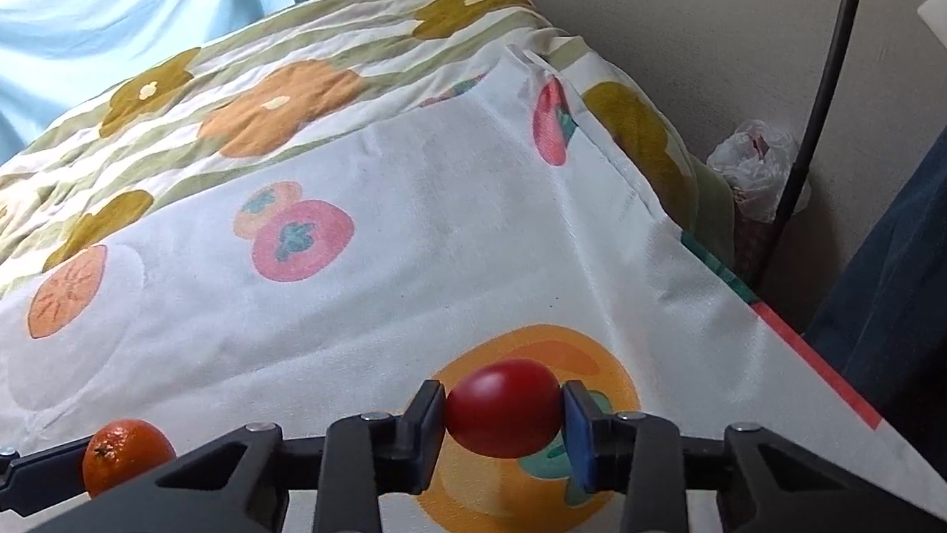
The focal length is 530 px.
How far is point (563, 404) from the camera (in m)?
0.130
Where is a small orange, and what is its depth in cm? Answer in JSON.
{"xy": [122, 450], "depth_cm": 12.5}
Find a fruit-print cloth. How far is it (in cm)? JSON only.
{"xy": [458, 234], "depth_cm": 25.6}
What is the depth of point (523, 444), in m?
0.128
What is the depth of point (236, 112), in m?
0.779
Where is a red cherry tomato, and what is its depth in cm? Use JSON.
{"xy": [505, 408], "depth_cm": 12.6}
